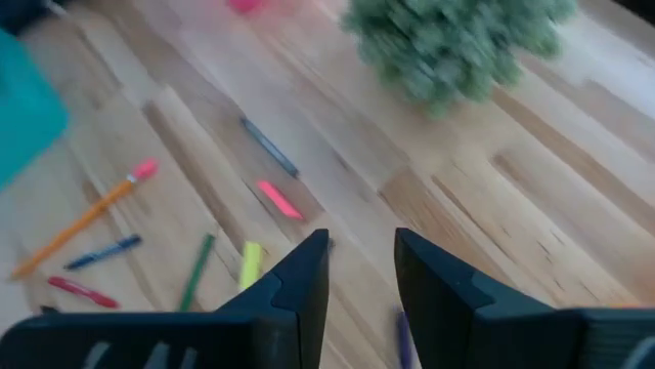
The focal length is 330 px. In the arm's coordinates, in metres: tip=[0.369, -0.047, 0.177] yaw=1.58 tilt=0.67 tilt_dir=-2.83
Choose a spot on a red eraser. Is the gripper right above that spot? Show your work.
Red eraser: at (267, 188)
Where the gripper would land: (397, 265)
Gap right in the picture ≈ -0.110 m
Gap up in the picture ≈ 0.067 m
Picture right, in the arm's axes = (cos(yaw), sin(yaw)) = (cos(1.58), sin(1.58)) = (-0.009, 1.000)
Picture up, in the arm's axes = (-sin(yaw), cos(yaw)) = (-1.000, -0.009)
Move = gap right × picture right + gap up × picture up = -0.110 × (-0.009, 1.000) + 0.067 × (-1.000, -0.009) = (-0.066, -0.111) m
Goal = tip + move = (0.369, -0.047) + (-0.066, -0.111) = (0.303, -0.158) m
Distance to move = √((-0.066)² + (-0.111)²) = 0.129 m
Lined up (within 0.02 m)? 0.129 ≥ 0.02, so no
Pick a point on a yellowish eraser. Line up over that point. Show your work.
Yellowish eraser: at (251, 264)
Where the gripper would land: (397, 265)
Gap right in the picture ≈ -0.124 m
Gap up in the picture ≈ 0.000 m
Picture right, in the arm's axes = (cos(yaw), sin(yaw)) = (cos(1.58), sin(1.58)) = (-0.009, 1.000)
Picture up, in the arm's axes = (-sin(yaw), cos(yaw)) = (-1.000, -0.009)
Move = gap right × picture right + gap up × picture up = -0.124 × (-0.009, 1.000) + 0.000 × (-1.000, -0.009) = (0.001, -0.124) m
Goal = tip + move = (0.369, -0.047) + (0.001, -0.124) = (0.370, -0.171) m
Distance to move = √(0.001² + (-0.124)²) = 0.124 m
Lined up before the move (within 0.02 m)? 0.124 ≥ 0.02, so no
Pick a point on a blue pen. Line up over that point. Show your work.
Blue pen: at (128, 242)
Where the gripper would land: (397, 265)
Gap right in the picture ≈ -0.263 m
Gap up in the picture ≈ 0.022 m
Picture right, in the arm's axes = (cos(yaw), sin(yaw)) = (cos(1.58), sin(1.58)) = (-0.009, 1.000)
Picture up, in the arm's axes = (-sin(yaw), cos(yaw)) = (-1.000, -0.009)
Move = gap right × picture right + gap up × picture up = -0.263 × (-0.009, 1.000) + 0.022 × (-1.000, -0.009) = (-0.020, -0.263) m
Goal = tip + move = (0.369, -0.047) + (-0.020, -0.263) = (0.349, -0.310) m
Distance to move = √((-0.020)² + (-0.263)²) = 0.264 m
Lined up before the move (within 0.02 m)? 0.264 ≥ 0.02, so no
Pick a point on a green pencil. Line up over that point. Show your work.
Green pencil: at (187, 297)
Where the gripper would land: (397, 265)
Gap right in the picture ≈ -0.192 m
Gap up in the picture ≈ -0.029 m
Picture right, in the arm's axes = (cos(yaw), sin(yaw)) = (cos(1.58), sin(1.58)) = (-0.009, 1.000)
Picture up, in the arm's axes = (-sin(yaw), cos(yaw)) = (-1.000, -0.009)
Move = gap right × picture right + gap up × picture up = -0.192 × (-0.009, 1.000) + (-0.029) × (-1.000, -0.009) = (0.031, -0.192) m
Goal = tip + move = (0.369, -0.047) + (0.031, -0.192) = (0.400, -0.239) m
Distance to move = √(0.031² + (-0.192)²) = 0.194 m
Lined up before the move (within 0.02 m)? 0.194 ≥ 0.02, so no
